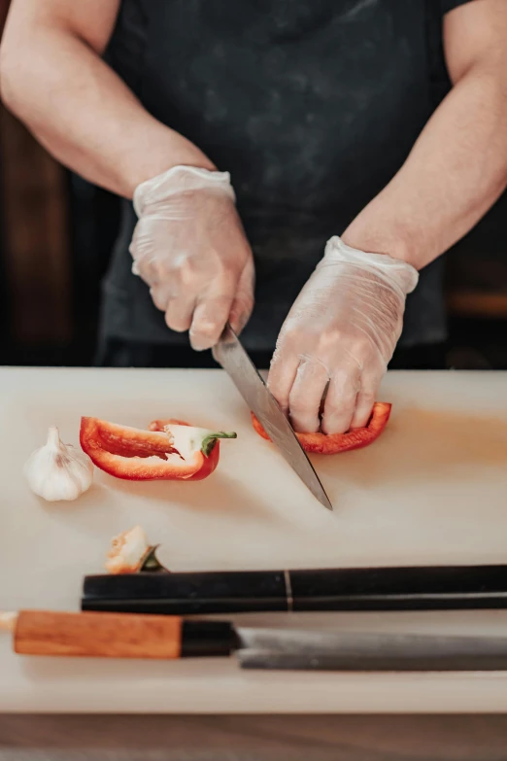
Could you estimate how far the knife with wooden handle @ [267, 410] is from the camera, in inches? About 34.9 inches.
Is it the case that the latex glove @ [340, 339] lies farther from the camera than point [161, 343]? no
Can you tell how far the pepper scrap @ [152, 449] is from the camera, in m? It's 0.874 metres away.
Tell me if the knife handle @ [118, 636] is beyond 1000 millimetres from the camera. no
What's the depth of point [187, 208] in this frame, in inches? Close to 38.0 inches.
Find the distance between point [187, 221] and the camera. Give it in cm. Close to 96.3 centimetres.
